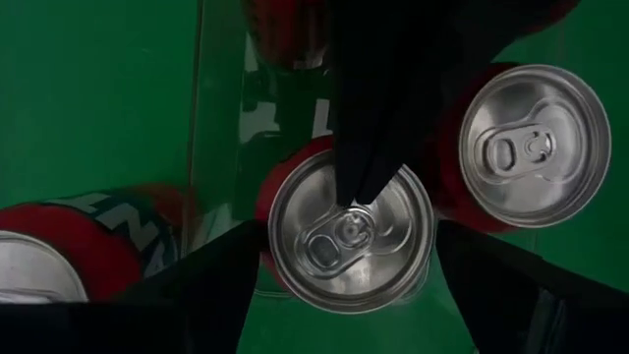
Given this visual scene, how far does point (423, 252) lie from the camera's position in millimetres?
100

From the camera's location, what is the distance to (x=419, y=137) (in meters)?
0.08

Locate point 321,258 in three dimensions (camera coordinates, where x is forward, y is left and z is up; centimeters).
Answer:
(9.8, -0.2, -2.4)

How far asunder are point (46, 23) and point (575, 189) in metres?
0.30

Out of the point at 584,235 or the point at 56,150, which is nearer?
the point at 56,150

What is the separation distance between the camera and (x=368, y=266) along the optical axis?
10.1cm

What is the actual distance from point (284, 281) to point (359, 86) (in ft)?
0.21

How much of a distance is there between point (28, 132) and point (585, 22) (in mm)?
399

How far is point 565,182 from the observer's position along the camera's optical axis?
10.3 cm

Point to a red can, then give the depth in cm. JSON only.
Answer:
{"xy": [351, 229], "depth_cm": 9.8}

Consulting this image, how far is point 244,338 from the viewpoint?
23.2cm

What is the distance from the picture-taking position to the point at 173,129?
0.22 m

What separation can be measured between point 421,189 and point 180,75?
0.602ft

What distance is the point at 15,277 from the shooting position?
9.6cm

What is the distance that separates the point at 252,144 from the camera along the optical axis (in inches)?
8.64

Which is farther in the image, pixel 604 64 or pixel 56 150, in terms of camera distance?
pixel 604 64

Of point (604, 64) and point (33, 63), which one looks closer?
point (33, 63)

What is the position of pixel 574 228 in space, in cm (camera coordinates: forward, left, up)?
(24.8, -20.3, -3.8)
